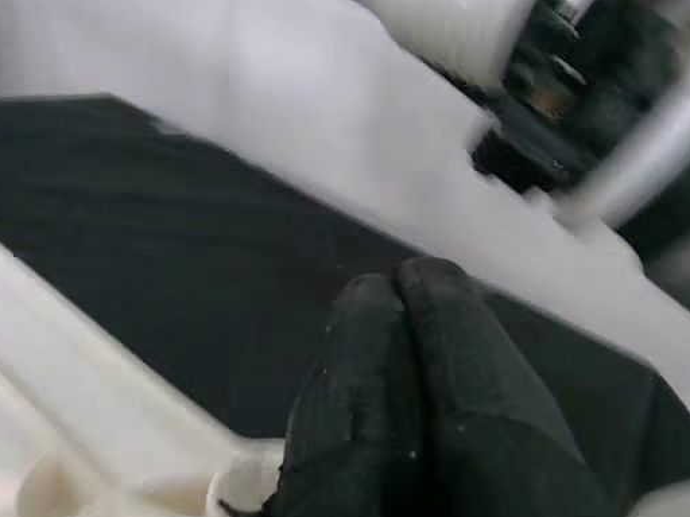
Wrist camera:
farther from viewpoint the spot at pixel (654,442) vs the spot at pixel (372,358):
The spot at pixel (654,442).
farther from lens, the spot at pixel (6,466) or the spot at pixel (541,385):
The spot at pixel (6,466).
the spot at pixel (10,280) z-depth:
39 cm.
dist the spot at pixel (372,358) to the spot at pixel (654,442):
46 cm.
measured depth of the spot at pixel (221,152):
84 cm.
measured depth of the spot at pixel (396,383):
6 cm.
